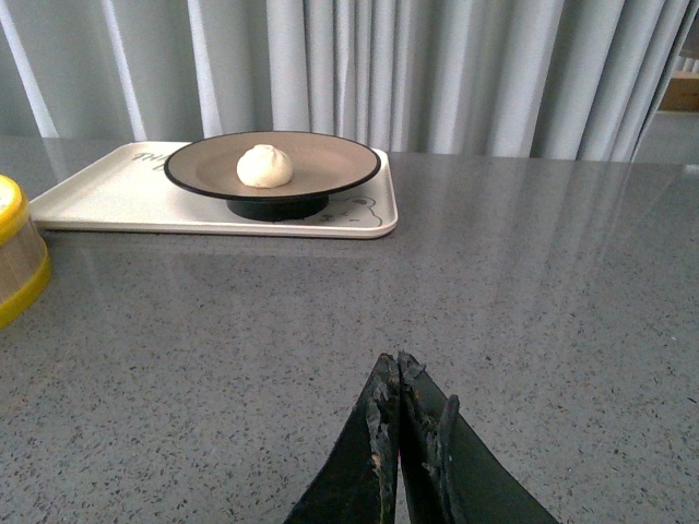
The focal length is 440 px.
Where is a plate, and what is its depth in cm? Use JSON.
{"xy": [338, 165], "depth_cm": 51.0}
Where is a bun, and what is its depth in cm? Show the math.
Pixel: (265, 167)
Opposite edges: (237, 166), (292, 166)
Size in the image = 292 - 237 = 55 px
Physical size ≈ 5.7 cm
Depth = focal length * physical size / size in the image = 440 * 5.7 / 55 = 45.6 cm
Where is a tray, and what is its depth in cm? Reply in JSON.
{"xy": [119, 192], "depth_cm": 50.0}
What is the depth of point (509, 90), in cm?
64.5
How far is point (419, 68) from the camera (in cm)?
63.0
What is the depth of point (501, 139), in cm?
68.4
